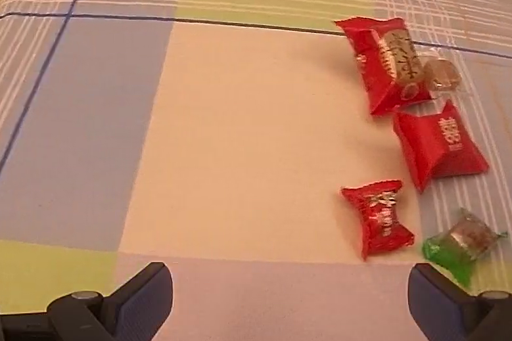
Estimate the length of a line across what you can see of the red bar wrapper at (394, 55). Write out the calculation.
Real size ≈ 3.6 cm
Edge pixels: (359, 69), (414, 48)
Size in the image = √((414 - 359)² + (69 - 48)²) = 59 px
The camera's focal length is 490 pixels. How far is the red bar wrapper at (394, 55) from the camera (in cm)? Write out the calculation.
Depth = focal length · real size / size in the image = 490 · 3.6 / 59 = 29.9 cm
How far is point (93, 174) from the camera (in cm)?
23.7
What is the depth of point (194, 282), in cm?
21.0
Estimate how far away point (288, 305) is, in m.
0.210
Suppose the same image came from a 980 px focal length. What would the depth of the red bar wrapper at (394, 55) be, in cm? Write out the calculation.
Depth = focal length · real size / size in the image = 980 · 3.6 / 59 = 59.8 cm
